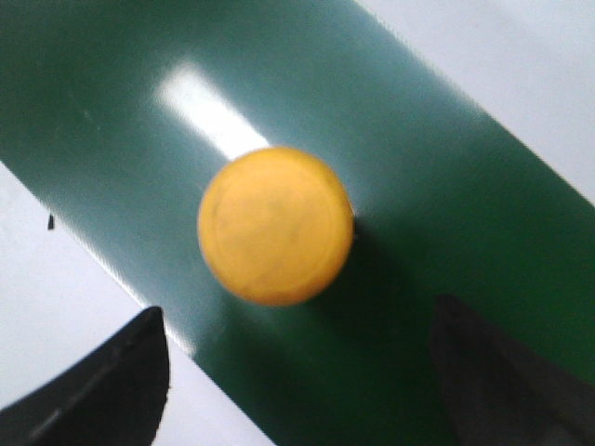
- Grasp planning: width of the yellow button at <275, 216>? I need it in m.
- 0.040 m
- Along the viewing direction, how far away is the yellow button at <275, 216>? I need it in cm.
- 11.5 cm
